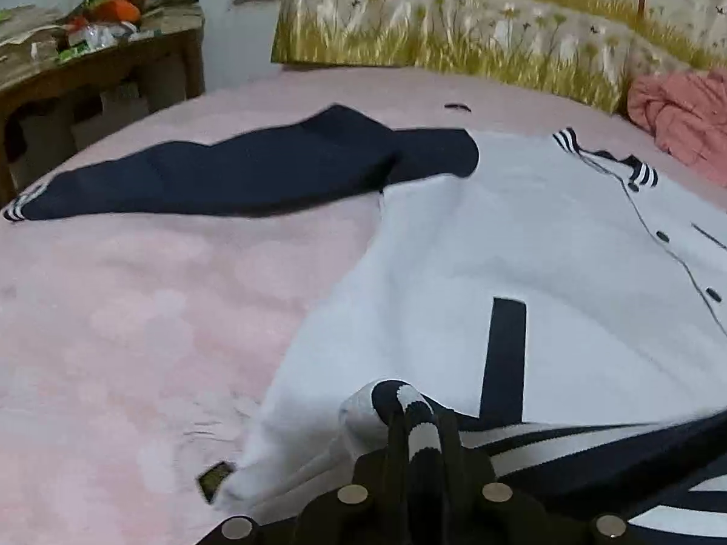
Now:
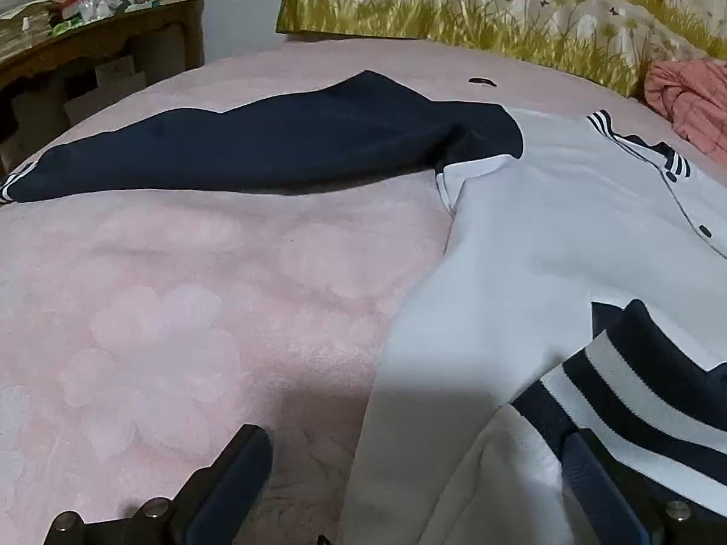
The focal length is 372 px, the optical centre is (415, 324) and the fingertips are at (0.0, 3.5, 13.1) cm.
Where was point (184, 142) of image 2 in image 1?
[176, 172]
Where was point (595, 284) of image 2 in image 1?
[506, 282]
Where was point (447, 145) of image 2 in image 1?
[390, 168]
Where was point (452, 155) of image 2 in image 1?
[390, 177]
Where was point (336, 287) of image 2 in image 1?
[276, 291]
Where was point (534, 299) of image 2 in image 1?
[443, 300]
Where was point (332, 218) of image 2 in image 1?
[287, 236]
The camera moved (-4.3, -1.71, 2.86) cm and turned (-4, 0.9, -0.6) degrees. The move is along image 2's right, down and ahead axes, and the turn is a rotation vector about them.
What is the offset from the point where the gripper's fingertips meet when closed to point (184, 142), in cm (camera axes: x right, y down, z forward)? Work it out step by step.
Match in image 1: (176, 172)
Lens distortion: too large to triangulate
Depth by eye ≈ 21.9 cm
Right of the camera ≈ -17.6 cm
Down from the camera ≈ -13.9 cm
Offset = (right, down, depth) - fingertips = (-17.6, -13.9, 21.9) - (0.0, 3.5, 13.1) = (-17.6, -17.4, 8.8) cm
Would closing now pinch that exact spot? no
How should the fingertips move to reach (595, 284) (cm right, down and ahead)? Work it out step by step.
Match in image 1: (506, 282)
Lens distortion: too large to triangulate
Depth by eye ≈ 17.0 cm
Right of the camera ≈ 9.0 cm
Down from the camera ≈ -2.0 cm
Offset = (right, down, depth) - fingertips = (9.0, -2.0, 17.0) - (0.0, 3.5, 13.1) = (9.0, -5.5, 3.9) cm
Would closing now pinch that exact spot? no
